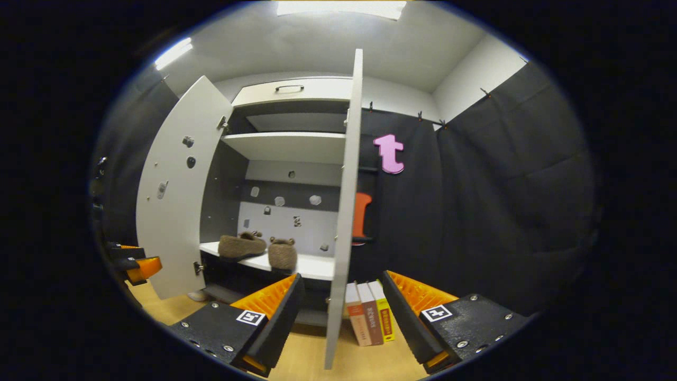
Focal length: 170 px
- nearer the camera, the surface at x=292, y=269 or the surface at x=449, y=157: The surface at x=292, y=269.
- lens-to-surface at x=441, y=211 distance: 80.7 cm.
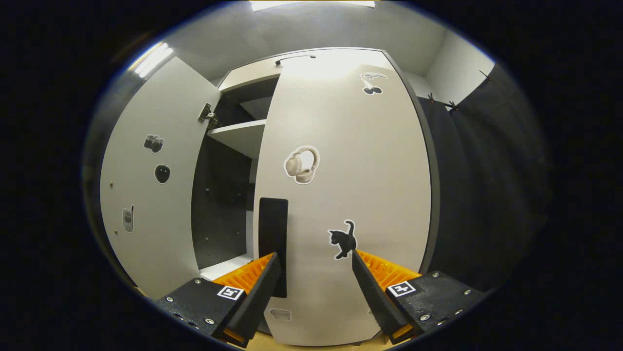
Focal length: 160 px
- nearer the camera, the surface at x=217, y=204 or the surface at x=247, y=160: The surface at x=217, y=204.
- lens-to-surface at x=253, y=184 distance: 60.2 cm.
